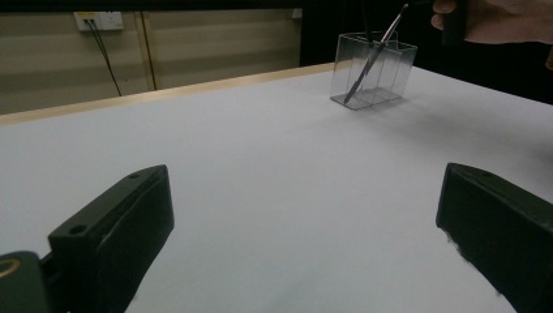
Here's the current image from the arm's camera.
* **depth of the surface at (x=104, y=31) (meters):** 1.238
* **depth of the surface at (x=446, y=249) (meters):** 0.221
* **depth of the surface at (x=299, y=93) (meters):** 0.485
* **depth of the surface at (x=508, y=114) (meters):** 0.455
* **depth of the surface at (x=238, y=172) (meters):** 0.290
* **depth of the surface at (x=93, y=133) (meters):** 0.337
